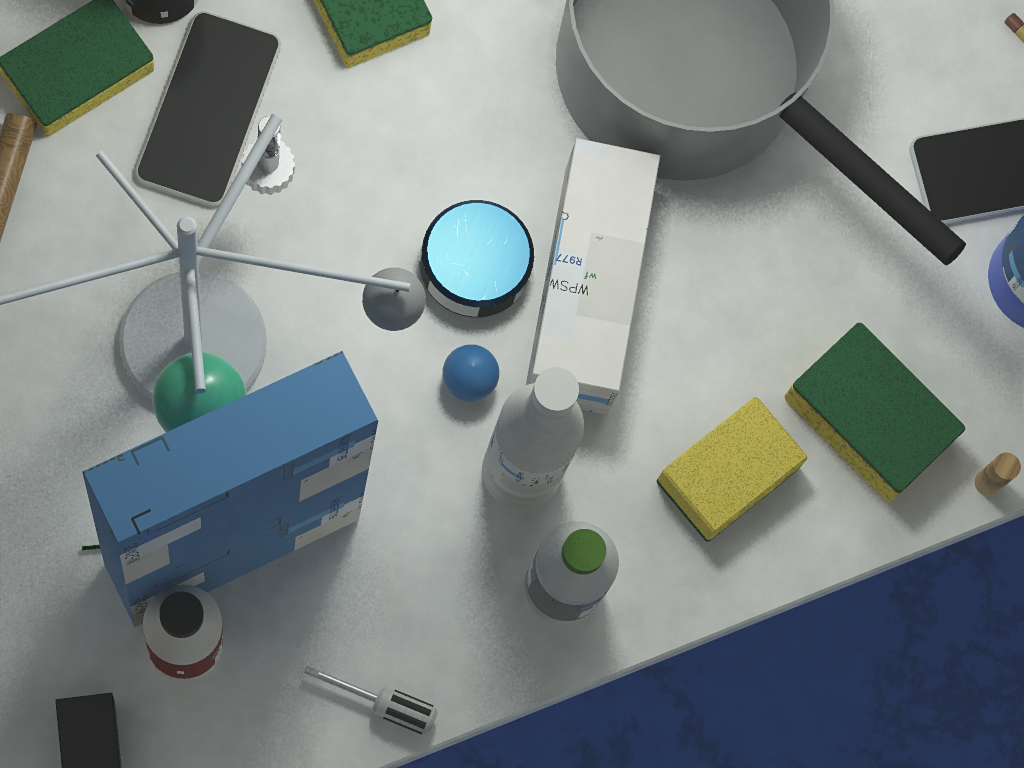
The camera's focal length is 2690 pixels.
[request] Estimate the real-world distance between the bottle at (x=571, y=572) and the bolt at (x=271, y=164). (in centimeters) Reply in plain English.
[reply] The actual distance between the bottle at (x=571, y=572) and the bolt at (x=271, y=164) is close to 36 centimetres.
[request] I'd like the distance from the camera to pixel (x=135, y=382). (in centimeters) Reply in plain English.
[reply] Judging by eye, pixel (x=135, y=382) is 199 centimetres from the camera.
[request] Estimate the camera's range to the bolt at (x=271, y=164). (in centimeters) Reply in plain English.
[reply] From the viewpoint of this photo, the bolt at (x=271, y=164) is 191 centimetres away.
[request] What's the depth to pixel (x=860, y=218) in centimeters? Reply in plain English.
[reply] The camera sees pixel (x=860, y=218) at a depth of 209 centimetres.
